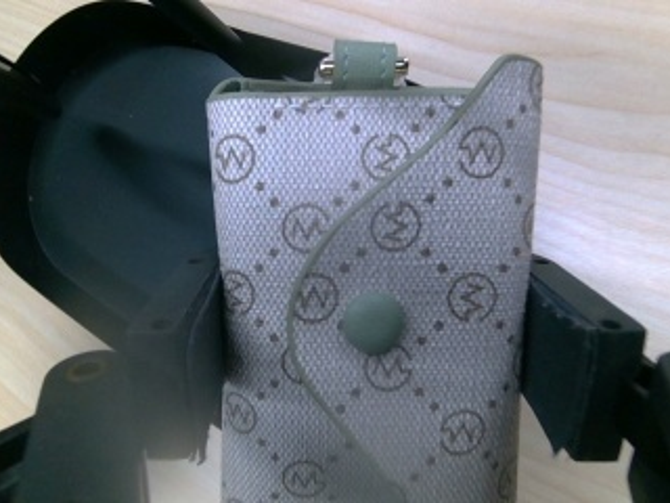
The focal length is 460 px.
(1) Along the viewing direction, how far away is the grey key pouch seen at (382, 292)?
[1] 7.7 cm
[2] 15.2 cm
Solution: 1
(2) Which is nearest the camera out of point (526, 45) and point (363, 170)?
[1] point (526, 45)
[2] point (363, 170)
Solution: 2
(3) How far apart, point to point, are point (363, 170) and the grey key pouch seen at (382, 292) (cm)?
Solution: 2.0 cm
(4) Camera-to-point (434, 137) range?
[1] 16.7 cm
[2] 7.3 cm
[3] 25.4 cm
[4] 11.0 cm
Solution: 2
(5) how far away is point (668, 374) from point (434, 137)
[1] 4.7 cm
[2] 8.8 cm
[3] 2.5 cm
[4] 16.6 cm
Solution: 1
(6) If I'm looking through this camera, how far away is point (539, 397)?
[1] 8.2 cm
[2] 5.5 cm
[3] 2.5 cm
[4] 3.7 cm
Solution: 1
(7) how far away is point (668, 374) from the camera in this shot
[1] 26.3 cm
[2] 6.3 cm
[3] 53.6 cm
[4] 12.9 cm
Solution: 2
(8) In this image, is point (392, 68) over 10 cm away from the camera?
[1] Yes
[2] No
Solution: 2
